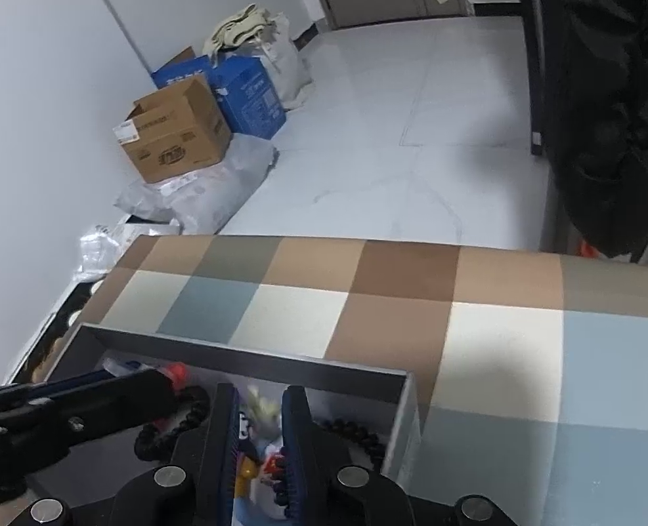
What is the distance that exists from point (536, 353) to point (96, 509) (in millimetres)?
191

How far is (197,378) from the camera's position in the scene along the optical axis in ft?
0.61

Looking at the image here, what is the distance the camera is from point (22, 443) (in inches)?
2.92

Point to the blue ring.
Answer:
(259, 520)

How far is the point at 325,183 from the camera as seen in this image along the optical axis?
3.526ft

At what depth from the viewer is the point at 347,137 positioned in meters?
1.21

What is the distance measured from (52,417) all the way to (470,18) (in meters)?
2.40

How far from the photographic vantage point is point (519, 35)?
1.52 metres

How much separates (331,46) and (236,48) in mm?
900

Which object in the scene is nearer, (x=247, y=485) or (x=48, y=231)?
(x=247, y=485)

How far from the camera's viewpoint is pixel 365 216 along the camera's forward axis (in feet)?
3.10

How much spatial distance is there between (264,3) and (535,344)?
2058mm

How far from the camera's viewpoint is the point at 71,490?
0.530 feet

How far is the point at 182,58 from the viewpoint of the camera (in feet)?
4.11

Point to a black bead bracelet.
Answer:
(354, 428)

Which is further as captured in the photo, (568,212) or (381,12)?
(381,12)

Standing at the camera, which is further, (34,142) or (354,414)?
(34,142)

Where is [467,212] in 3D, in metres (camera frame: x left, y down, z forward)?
(-0.324, -0.116, 0.865)

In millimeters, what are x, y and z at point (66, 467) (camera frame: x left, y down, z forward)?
(144, 117, 175)

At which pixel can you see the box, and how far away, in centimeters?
(249, 356), 15.4 centimeters
